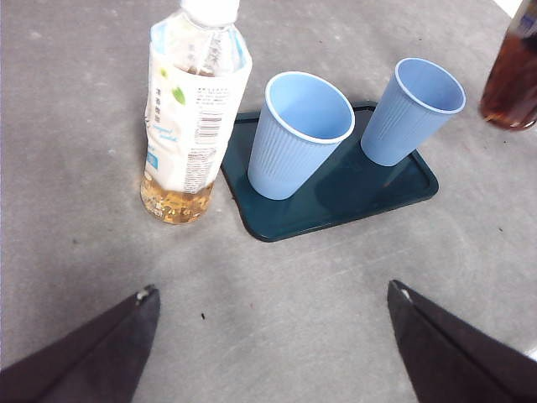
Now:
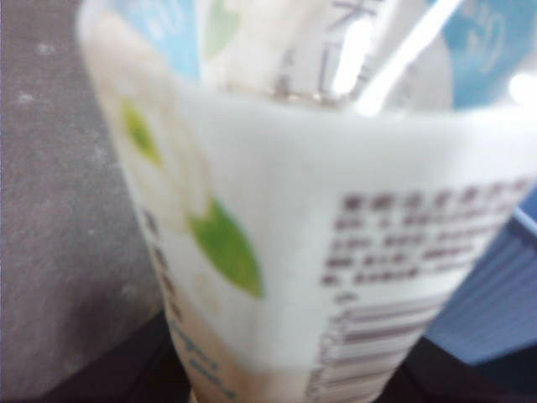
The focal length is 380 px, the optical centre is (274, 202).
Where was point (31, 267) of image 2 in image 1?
[57, 136]
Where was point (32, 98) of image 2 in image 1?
[39, 34]
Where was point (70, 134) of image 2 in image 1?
[67, 61]
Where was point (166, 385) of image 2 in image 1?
on the gripper
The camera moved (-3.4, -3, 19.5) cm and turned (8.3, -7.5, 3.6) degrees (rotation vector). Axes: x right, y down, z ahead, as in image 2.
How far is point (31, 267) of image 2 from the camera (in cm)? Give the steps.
Same point in image 1: (57, 136)
Lens distortion: small
Without the rotation = (57, 136) rotated by (-8.3, 7.5, -3.6) degrees = (119, 205)
Shift in x = 119 - 31 = 88 px
Pixels from centre = 119 - 274 = -155 px
Depth = (focal length * move right - pixels from centre * move ahead) / shift = (380 * (-3.4) - (-155) * 19.5) / 88 = (-1292 - (-3022.5)) / 88 = 1730.5 / 88 = 19.7 cm
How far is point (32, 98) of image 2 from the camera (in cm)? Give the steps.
Same point in image 1: (39, 34)
Lens distortion: small
Without the rotation = (39, 34) rotated by (-8.3, 7.5, -3.6) degrees = (105, 117)
Shift in x = 105 - 32 = 73 px
Pixels from centre = 105 - 274 = -169 px
Depth = (focal length * move right - pixels from centre * move ahead) / shift = (380 * (-3.4) - (-169) * 19.5) / 73 = (-1292 - (-3295.5)) / 73 = 2003.5 / 73 = 27.4 cm
